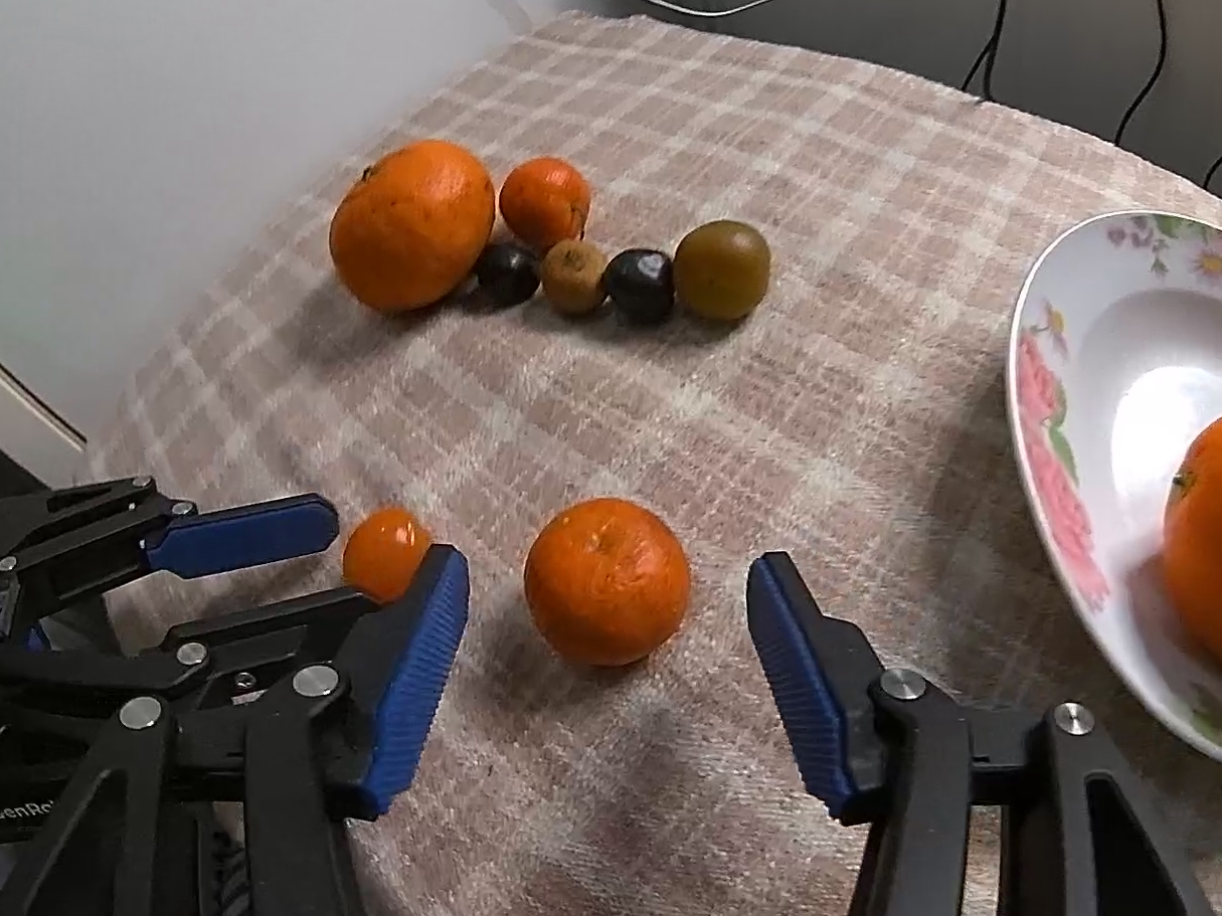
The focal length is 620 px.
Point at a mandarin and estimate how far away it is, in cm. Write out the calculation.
Pixel: (605, 580)
Edge pixels: (542, 637), (670, 528)
Apparent size = sqrt((670 - 542)^2 + (637 - 528)^2) = 168 px
Physical size ≈ 3.8 cm
Distance = focal length * physical size / apparent size = 620 * 3.8 / 168 = 14.0 cm
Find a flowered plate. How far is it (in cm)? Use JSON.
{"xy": [1056, 414], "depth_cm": 13.1}
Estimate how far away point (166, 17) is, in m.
0.234
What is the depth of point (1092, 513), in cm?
11.9
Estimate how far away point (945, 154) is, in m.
0.233
